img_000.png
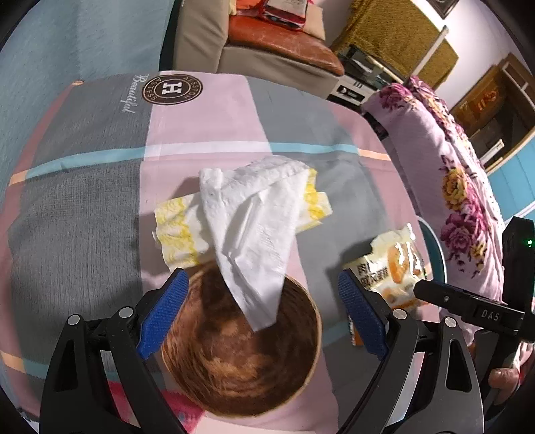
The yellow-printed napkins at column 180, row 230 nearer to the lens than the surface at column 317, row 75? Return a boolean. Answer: True
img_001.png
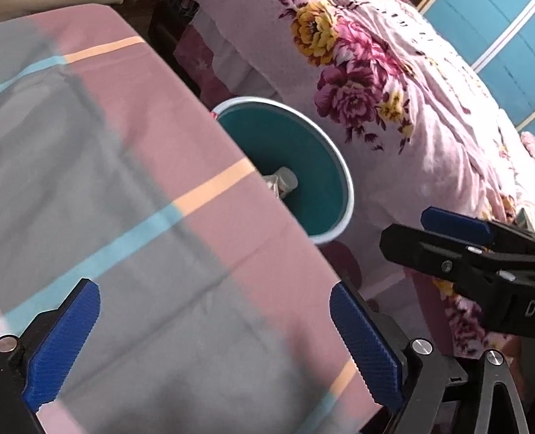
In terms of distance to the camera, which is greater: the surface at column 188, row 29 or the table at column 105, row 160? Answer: The surface at column 188, row 29
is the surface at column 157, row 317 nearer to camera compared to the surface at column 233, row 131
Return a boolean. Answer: True
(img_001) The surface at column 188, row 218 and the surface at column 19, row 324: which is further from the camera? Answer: The surface at column 188, row 218
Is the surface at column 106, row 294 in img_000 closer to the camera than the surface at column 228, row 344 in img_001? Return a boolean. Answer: True
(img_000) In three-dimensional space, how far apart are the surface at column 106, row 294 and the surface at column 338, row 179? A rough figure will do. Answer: Approximately 26 cm
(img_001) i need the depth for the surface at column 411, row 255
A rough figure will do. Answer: Approximately 13 cm
